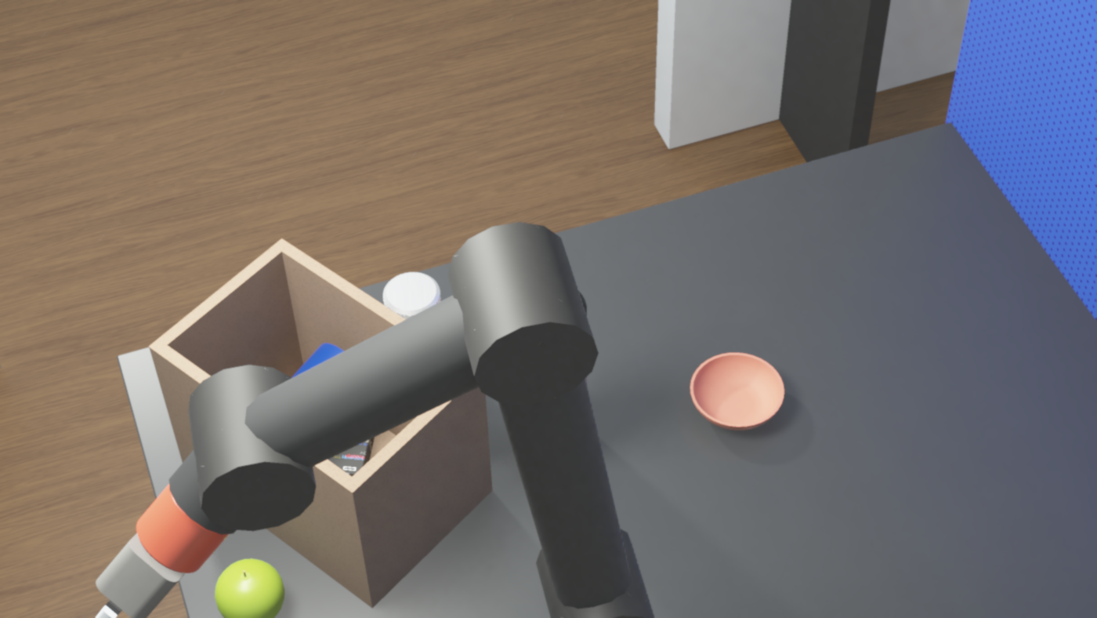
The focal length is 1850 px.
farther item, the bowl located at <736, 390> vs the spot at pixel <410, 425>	bowl located at <736, 390>
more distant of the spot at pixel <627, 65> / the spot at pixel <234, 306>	spot at pixel <627, 65>
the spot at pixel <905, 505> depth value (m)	2.1
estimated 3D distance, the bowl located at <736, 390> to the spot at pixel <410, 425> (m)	0.5
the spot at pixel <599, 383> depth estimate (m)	2.2
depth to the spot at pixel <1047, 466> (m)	2.1
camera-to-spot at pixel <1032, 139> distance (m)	2.3
